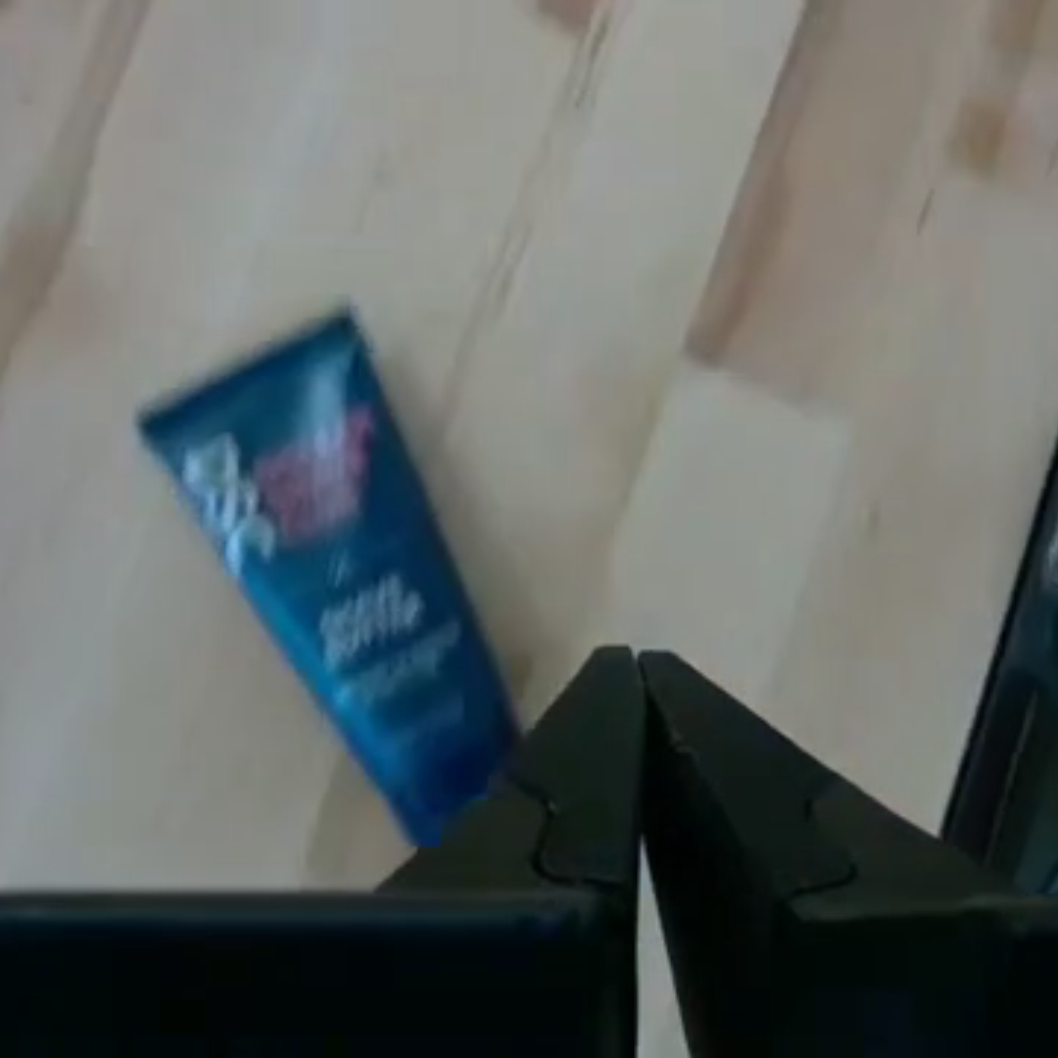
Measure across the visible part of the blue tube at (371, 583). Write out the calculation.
Physical size ≈ 3.4 cm
Edges: (271, 637), (445, 545)
Size in the image = sqrt((445 - 271)^2 + (637 - 545)^2) = 197 px
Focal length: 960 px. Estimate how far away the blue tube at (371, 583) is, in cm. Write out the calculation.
Distance = focal length * physical size / size in the image = 960 * 3.4 / 197 = 16.6 cm
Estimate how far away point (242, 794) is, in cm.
18.0
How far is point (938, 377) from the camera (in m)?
0.22
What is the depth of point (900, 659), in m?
0.21
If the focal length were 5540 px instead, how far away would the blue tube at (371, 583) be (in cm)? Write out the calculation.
Distance = focal length * physical size / size in the image = 5540 * 3.4 / 197 = 95.6 cm
